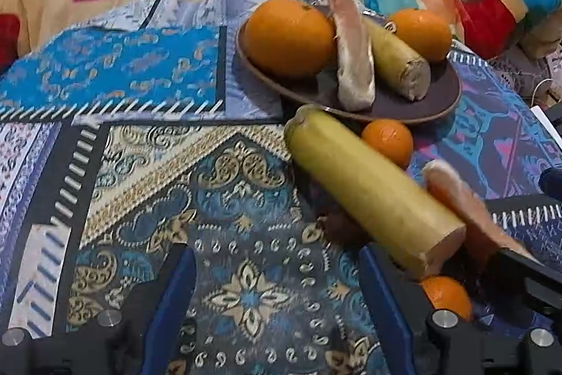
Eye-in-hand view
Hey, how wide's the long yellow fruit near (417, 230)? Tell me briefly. 32 millimetres, roughly.
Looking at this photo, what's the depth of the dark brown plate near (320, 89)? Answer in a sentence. The dark brown plate near (320, 89) sits about 253 millimetres away.
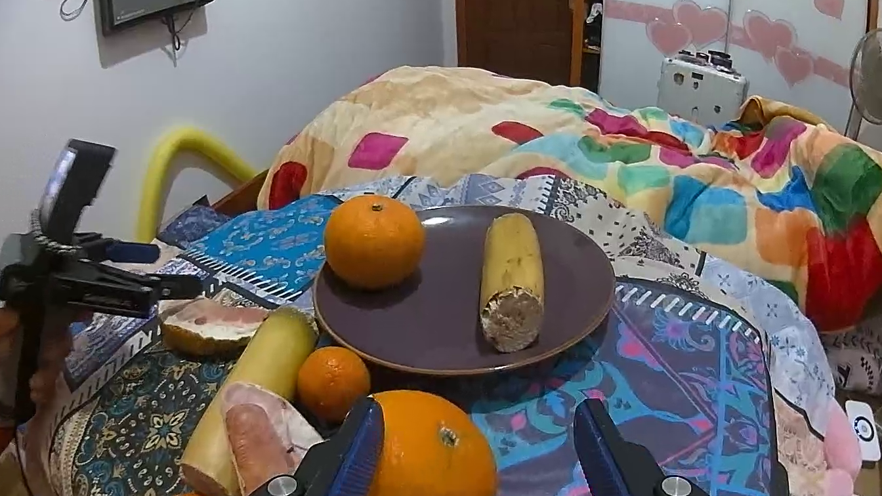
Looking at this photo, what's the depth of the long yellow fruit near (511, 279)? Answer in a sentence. The long yellow fruit near (511, 279) sits about 210 millimetres away.
